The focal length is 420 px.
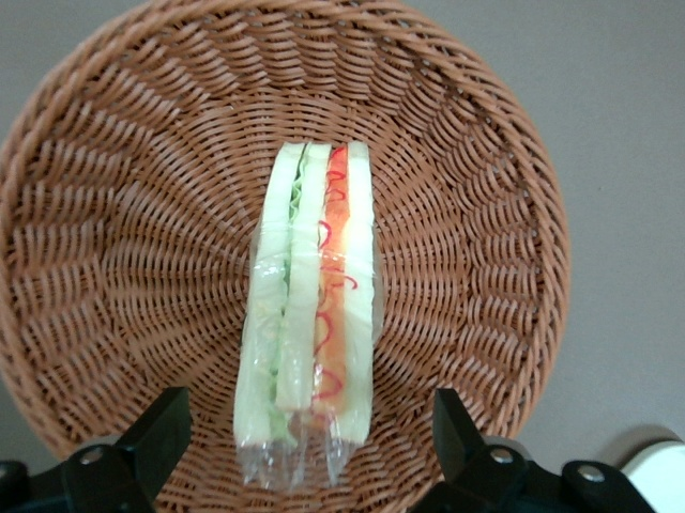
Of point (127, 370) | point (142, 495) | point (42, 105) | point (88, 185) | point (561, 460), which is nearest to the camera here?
point (142, 495)

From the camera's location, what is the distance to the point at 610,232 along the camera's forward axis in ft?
0.902

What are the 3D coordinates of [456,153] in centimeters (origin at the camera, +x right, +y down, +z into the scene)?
(6.2, -6.0, 23.0)

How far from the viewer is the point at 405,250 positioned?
24.7cm

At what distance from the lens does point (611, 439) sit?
0.964 feet

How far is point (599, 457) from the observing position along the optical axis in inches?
11.62

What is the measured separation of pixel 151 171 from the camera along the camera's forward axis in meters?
0.237

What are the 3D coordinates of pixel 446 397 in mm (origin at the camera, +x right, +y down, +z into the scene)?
(33, 44, 136)

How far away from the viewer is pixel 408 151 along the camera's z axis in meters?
0.242

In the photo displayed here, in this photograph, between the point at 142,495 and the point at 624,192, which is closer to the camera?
the point at 142,495

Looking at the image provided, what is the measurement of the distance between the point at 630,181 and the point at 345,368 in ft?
0.792

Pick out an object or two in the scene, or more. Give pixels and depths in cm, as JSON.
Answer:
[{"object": "reddish-brown woven basket", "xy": [118, 226], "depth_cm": 24.0}, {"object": "sandwich", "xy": [310, 322], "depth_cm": 15.8}]

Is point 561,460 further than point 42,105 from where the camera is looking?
Yes

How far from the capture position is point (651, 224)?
276 mm

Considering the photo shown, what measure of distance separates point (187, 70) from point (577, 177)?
24.3 cm

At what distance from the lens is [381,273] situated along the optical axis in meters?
0.248

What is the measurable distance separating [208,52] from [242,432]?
18.0 cm

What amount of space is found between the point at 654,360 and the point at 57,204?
386 mm
